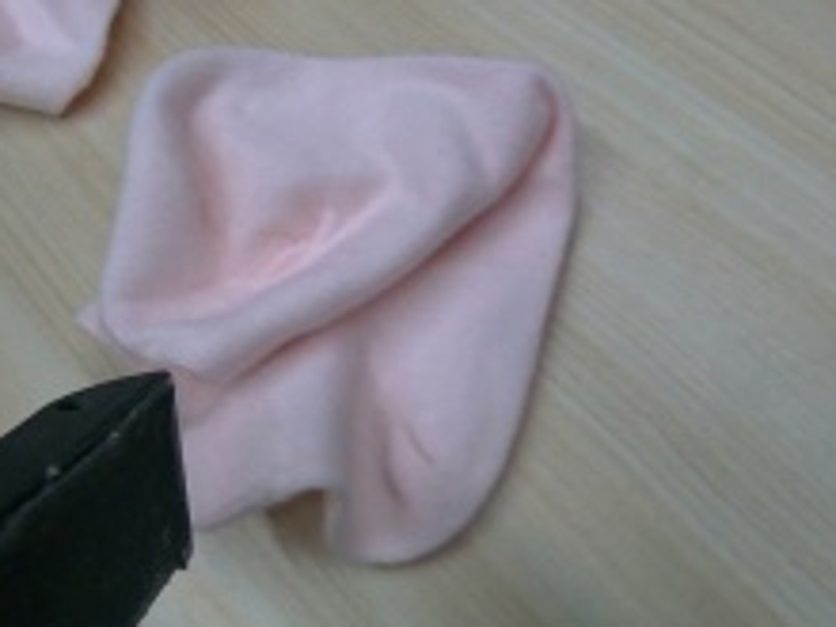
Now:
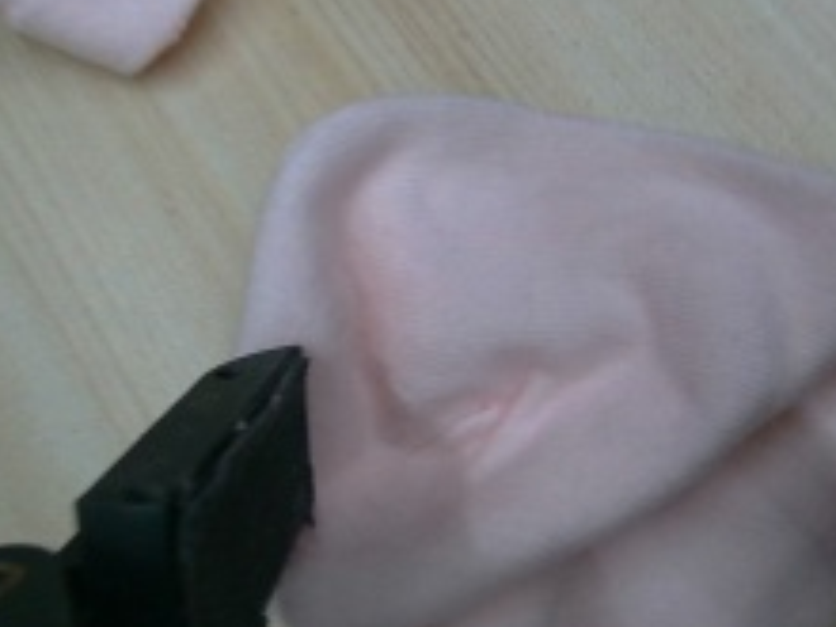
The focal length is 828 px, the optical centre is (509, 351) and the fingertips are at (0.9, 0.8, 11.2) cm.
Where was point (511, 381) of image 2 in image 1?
[310, 221]
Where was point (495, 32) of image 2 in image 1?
[295, 46]
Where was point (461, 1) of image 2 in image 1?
[275, 37]
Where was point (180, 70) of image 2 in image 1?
[93, 108]
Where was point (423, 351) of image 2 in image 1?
[248, 199]
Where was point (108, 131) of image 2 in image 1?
[45, 152]
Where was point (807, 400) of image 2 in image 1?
[506, 203]
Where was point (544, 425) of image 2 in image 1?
[335, 244]
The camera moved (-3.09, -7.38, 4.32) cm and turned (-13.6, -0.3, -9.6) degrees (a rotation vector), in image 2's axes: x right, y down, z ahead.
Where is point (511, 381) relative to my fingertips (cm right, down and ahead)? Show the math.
In image 1: (310, 221)
Lens distortion: small
Without the rotation = (310, 221) rotated by (13.6, 0.3, 9.6) degrees = (343, -26)
Shift in y = -26 - 381 = -407 px
Pixels from centre = -26 - 351 = -377 px
Depth = (focal length · move down - pixels from centre · move ahead) / shift = (828 · (-7.38) - (-377) · 4.32) / (-407) = (-6110.64 - (-1628.64)) / (-407) = -4482 / (-407) = 11.0 cm
Right of the camera = (x - centre x) · depth / focal length = (511 - 509) · 11.0 / 828 = 0.0 cm
Down from the camera = (y - centre y) · depth / focal length = (381 - 351) · 11.0 / 828 = 0.4 cm
Offset = (right, down, depth) - fingertips = (0.0, 0.4, 11.0) - (0.9, 0.8, 11.2) = (-0.9, -0.4, -0.2) cm
Between the fingers? yes
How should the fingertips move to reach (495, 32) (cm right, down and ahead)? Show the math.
In image 1: (295, 46)
Lens distortion: small
Without the rotation = (295, 46) rotated by (13.6, 0.3, 9.6) degrees = (350, -240)
Shift in y = -240 - 32 = -272 px
Pixels from centre = -240 - 351 = -591 px
Depth = (focal length · move down - pixels from centre · move ahead) / shift = (828 · (-7.38) - (-591) · 4.32) / (-272) = (-6110.64 - (-2553.12)) / (-272) = -3557.52 / (-272) = 13.1 cm
Right of the camera = (x - centre x) · depth / focal length = (495 - 509) · 13.1 / 828 = -0.2 cm
Down from the camera = (y - centre y) · depth / focal length = (32 - 351) · 13.1 / 828 = -5.0 cm
Offset = (right, down, depth) - fingertips = (-0.2, -5.0, 13.1) - (0.9, 0.8, 11.2) = (-1.1, -5.8, 1.9) cm
Between the fingers? no
